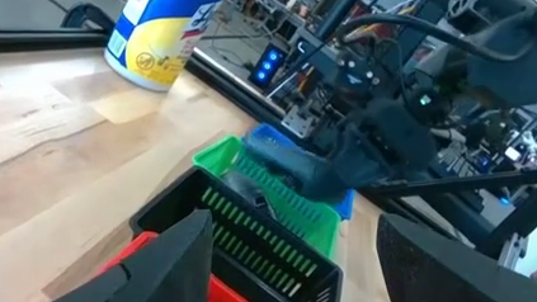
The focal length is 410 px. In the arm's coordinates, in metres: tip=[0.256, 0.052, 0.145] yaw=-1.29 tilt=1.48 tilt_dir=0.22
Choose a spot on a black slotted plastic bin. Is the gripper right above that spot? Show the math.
Black slotted plastic bin: pixel (276, 272)
Where the gripper would land: below the image
Offset right in the image ≈ 0.113 m
Offset up in the image ≈ 0.206 m
Image right, in the arm's axes = (cos(yaw), sin(yaw)) = (cos(-1.29), sin(-1.29)) = (0.277, -0.961)
Image up, in the arm's axes = (-sin(yaw), cos(yaw)) = (0.961, 0.277)
Move = offset right × image right + offset up × image up = 0.113 × (0.277, -0.961) + 0.206 × (0.961, 0.277) = (0.229, -0.052) m
New position = tip + move = (0.256, 0.052) + (0.229, -0.052) = (0.485, 0.000) m
Length of the move = √(0.229² + (-0.052)²) = 0.235 m
Lined up (within 0.02 m)? 0.235 ≥ 0.02, so no
